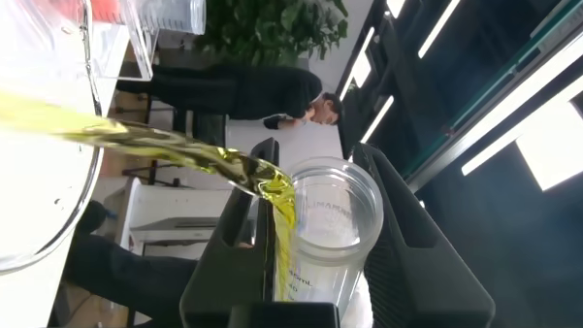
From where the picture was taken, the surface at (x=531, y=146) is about 2.81 meters away.
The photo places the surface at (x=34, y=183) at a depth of 0.23 meters.
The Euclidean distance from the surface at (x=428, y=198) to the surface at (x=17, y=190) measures 4.55 meters.
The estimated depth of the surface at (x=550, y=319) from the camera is 2.77 meters.
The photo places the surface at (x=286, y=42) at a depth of 2.91 meters.
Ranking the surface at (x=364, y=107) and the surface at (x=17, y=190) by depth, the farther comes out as the surface at (x=364, y=107).
